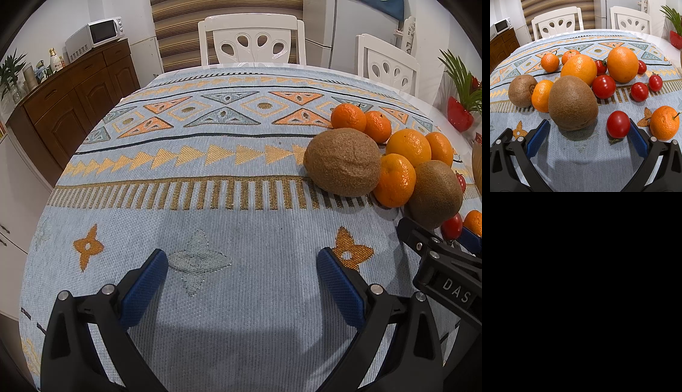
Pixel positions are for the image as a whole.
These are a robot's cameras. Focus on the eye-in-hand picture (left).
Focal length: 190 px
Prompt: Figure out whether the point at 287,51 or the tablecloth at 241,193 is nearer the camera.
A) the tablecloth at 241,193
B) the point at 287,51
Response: A) the tablecloth at 241,193

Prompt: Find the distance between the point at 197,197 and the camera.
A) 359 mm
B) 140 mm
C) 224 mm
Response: B) 140 mm

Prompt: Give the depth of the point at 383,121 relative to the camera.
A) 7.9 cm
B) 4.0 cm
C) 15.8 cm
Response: C) 15.8 cm

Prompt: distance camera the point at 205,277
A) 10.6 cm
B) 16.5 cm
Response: A) 10.6 cm

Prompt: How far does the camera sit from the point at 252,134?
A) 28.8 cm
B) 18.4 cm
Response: B) 18.4 cm

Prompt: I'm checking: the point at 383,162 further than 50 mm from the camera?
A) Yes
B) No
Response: A) Yes

